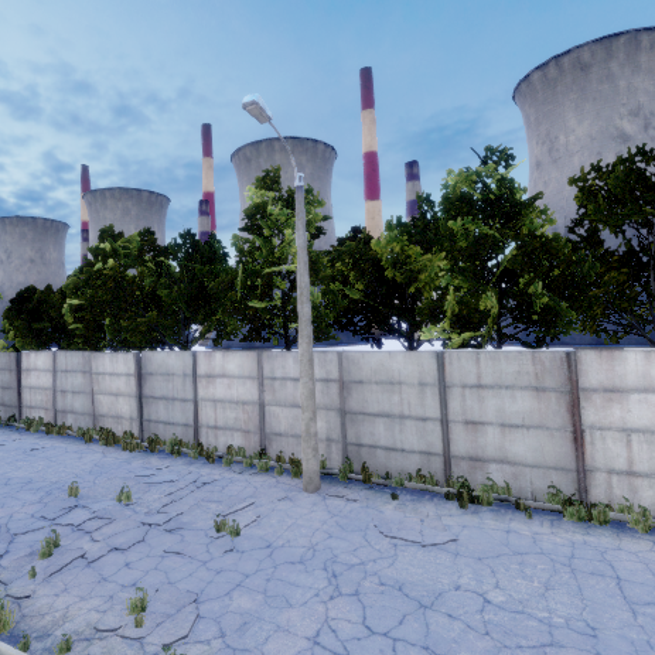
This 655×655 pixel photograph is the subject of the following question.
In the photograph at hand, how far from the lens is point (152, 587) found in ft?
26.4

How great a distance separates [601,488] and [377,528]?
5.38 meters

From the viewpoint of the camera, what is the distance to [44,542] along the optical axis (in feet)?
31.9

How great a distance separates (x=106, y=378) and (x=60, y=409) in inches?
159

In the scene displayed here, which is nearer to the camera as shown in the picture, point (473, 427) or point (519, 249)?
point (473, 427)

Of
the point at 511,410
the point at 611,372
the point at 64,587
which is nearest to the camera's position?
the point at 64,587

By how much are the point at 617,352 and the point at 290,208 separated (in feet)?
42.5

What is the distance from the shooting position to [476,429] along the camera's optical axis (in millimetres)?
12627

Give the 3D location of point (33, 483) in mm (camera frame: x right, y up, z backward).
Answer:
(-9201, -4837, -13498)

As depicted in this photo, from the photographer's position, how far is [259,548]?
379 inches

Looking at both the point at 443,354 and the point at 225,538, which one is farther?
the point at 443,354

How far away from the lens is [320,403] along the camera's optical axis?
1466 cm

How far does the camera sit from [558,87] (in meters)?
71.9

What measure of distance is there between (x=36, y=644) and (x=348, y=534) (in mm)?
6025

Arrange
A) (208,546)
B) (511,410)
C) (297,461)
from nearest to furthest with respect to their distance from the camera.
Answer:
(208,546) → (511,410) → (297,461)

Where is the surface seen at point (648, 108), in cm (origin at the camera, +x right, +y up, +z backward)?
(4480, 3121, -6744)

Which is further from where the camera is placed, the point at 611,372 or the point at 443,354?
the point at 443,354

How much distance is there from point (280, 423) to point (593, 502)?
862cm

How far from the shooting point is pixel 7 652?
6286mm

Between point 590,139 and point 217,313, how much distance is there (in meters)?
71.5

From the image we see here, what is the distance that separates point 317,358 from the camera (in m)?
14.7

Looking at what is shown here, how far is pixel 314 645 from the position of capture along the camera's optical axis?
6833mm

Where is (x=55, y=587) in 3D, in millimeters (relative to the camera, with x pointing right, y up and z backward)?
(-4972, -4721, -8060)
